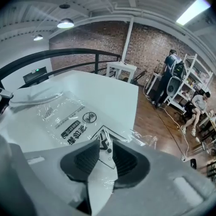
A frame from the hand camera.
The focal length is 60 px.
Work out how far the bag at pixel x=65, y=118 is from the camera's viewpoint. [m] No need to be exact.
about 0.16m
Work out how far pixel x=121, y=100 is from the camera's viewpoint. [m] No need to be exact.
about 0.25m
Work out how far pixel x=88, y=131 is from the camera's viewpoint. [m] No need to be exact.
about 0.15m
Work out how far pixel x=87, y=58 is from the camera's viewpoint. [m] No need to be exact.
about 2.39m
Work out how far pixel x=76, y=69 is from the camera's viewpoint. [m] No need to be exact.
about 2.88m
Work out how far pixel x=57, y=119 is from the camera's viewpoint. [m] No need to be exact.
about 0.16m
